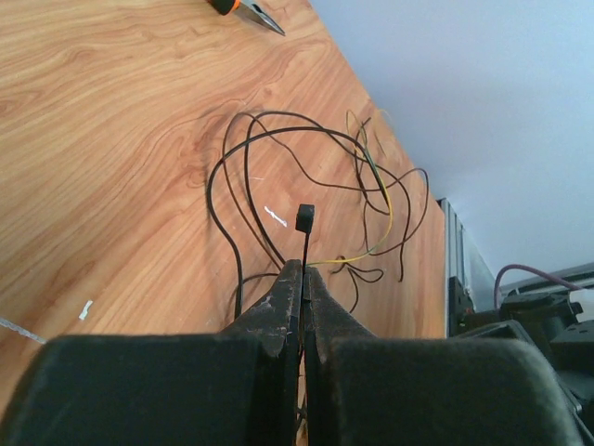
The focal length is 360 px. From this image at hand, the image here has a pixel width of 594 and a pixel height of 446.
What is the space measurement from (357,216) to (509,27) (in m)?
0.39

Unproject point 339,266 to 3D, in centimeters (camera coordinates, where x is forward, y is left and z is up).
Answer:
(33.7, -3.4, -3.7)

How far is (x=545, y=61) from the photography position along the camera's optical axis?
534mm

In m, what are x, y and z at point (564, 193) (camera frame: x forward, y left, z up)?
(0.651, -0.477, 0.059)

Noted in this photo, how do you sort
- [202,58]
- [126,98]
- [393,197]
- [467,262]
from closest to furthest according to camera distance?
[126,98] → [202,58] → [393,197] → [467,262]

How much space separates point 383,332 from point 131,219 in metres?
0.26

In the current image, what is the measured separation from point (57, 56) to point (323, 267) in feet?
0.76

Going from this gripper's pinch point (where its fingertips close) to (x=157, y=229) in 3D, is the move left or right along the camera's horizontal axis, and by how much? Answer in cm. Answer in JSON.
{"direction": "left", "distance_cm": 8.1}

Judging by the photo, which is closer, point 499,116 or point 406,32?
point 406,32

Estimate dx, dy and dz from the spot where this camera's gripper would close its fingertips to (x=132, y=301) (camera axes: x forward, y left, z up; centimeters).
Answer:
(3.0, 8.4, -1.9)

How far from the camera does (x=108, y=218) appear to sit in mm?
185

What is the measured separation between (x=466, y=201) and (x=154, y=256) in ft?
2.19

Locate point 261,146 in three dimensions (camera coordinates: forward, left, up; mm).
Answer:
(310, 35, 68)

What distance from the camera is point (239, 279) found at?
0.24 m

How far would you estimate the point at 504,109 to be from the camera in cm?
59.0

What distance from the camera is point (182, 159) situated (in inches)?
9.33

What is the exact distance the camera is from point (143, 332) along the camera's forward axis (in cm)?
17.8

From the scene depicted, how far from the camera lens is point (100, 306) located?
16.7cm

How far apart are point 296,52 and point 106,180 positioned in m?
0.32

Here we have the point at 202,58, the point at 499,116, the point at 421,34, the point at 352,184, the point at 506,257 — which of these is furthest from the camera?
the point at 506,257

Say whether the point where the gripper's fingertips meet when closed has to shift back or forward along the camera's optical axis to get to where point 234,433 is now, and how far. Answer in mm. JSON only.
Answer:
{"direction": "back", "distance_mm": 117}

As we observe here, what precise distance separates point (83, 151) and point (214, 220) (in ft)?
0.28

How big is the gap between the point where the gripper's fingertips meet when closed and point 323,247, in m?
0.18

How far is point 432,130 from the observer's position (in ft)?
2.13

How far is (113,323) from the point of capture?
16.9cm

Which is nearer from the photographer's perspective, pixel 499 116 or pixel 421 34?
pixel 421 34

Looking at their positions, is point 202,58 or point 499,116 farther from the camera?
point 499,116
